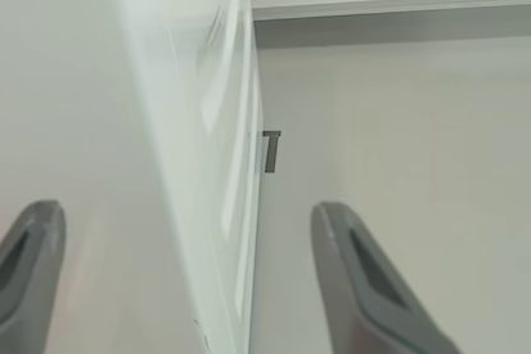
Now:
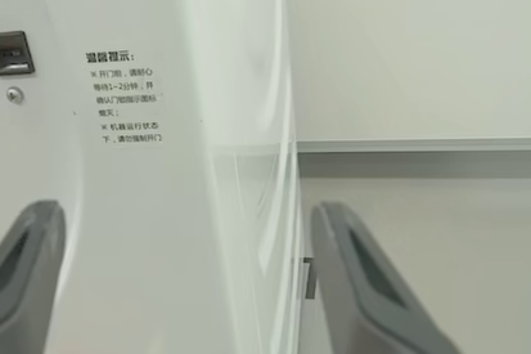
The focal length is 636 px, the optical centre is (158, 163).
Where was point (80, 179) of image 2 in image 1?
out of view
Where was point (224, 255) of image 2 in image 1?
[146, 95]
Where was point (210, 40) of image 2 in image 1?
out of view
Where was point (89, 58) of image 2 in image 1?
out of view
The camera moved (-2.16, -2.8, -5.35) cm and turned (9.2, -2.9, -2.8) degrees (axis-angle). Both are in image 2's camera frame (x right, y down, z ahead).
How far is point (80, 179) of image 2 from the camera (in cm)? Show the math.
Same point in image 1: out of view, so can't triangulate
Depth: about 27.2 cm
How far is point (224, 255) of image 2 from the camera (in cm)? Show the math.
Same point in image 1: (146, 95)
Lens distortion: small
Corrected for the turn = (146, 95) rotated by (-9.2, 2.9, 2.8) degrees = (179, 198)
Disparity in y = 198 - 255 = -57 px
Pixels from centre = 198 - 163 = 35 px
Depth = (focal length * move down - pixels from centre * move ahead) / disparity = (636 * (-2.8) - 35 * (-5.35)) / (-57) = (-1780.8 - (-187.25)) / (-57) = -1593.55 / (-57) = 28.0 cm
